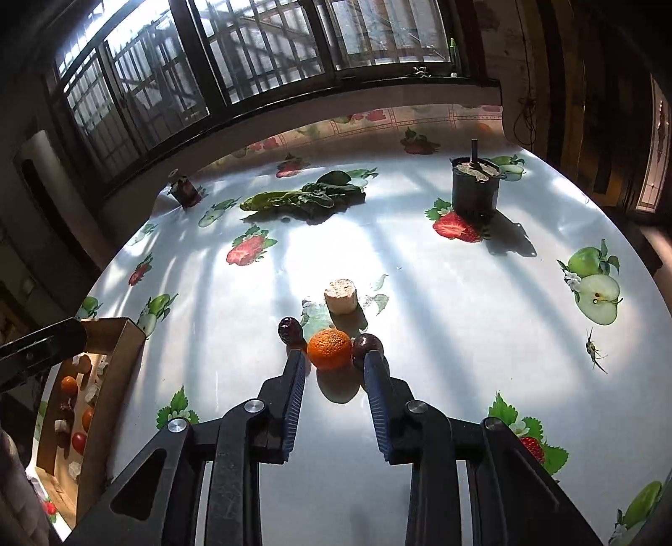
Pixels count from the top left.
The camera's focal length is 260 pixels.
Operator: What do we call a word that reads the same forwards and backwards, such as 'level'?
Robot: A word that reads the same in both directions is called a palindrome.
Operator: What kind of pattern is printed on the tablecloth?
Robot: fruits with green leaves
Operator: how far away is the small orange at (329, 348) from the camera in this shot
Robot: 174mm.
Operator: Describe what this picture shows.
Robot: A black two-jawed gripper reaches toward a small group of round items, one of them bright orange, on a sunlit table with a printed cover, near barred windows.
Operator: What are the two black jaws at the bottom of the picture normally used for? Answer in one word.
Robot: gripping
